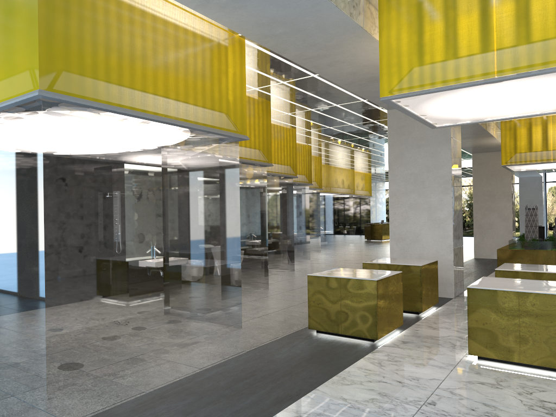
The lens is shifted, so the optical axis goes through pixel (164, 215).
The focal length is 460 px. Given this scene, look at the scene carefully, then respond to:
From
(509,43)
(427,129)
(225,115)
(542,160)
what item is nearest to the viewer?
(509,43)

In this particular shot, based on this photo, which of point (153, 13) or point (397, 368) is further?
point (153, 13)

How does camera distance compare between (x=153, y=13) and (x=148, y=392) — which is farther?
(x=153, y=13)

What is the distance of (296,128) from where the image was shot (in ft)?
62.7

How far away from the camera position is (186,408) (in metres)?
5.56

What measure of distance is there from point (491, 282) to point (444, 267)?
221 inches

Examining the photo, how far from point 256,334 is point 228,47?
5.61 m

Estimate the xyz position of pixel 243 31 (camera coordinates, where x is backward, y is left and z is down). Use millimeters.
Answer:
(-7711, -1311, -3058)

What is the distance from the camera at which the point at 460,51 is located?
6716mm

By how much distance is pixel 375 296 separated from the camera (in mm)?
8111

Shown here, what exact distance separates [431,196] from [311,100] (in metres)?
4.46

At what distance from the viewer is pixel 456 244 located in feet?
42.3

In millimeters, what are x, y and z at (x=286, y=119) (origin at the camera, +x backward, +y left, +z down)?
(-17274, -4544, -3593)

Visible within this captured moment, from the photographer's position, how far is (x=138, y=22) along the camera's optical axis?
7.23m

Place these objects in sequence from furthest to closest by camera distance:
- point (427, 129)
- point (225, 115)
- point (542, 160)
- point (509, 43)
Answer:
point (542, 160) > point (427, 129) > point (225, 115) > point (509, 43)

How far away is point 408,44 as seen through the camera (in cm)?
718

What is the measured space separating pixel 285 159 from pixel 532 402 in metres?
13.7

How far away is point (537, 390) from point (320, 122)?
13501mm

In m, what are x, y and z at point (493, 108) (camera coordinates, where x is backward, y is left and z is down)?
(-8.22, -5.82, -1.90)

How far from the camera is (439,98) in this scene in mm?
7475

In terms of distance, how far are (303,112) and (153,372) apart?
40.0 feet

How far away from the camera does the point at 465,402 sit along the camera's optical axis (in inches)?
221

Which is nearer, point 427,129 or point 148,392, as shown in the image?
point 148,392
